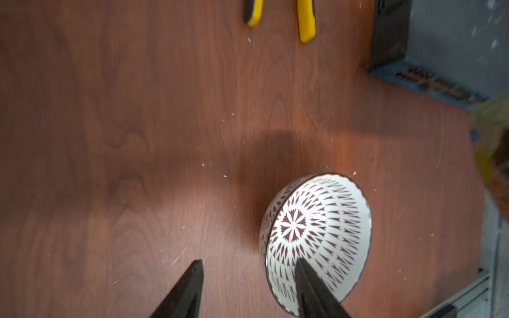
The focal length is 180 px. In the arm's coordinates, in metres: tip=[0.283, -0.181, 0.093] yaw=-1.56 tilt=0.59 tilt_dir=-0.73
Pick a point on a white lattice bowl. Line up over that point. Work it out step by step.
White lattice bowl: pixel (317, 219)
Where the gripper would land: (215, 216)
Gap right in the picture ≈ 0.106 m
Gap up in the picture ≈ -0.010 m
Picture right, in the arm's axes = (cos(yaw), sin(yaw)) = (cos(-1.56), sin(-1.56)) = (0.011, -1.000)
Picture up, in the arm's axes = (-sin(yaw), cos(yaw)) = (1.000, 0.011)
Move = gap right × picture right + gap up × picture up = 0.106 × (0.011, -1.000) + (-0.010) × (1.000, 0.011) = (-0.009, -0.106) m
Goal = tip + move = (0.283, -0.181) + (-0.009, -0.106) = (0.274, -0.287) m
Length of the move = √((-0.009)² + (-0.106)²) = 0.106 m
Lined up before moving (within 0.02 m)? 0.106 ≥ 0.02, so no
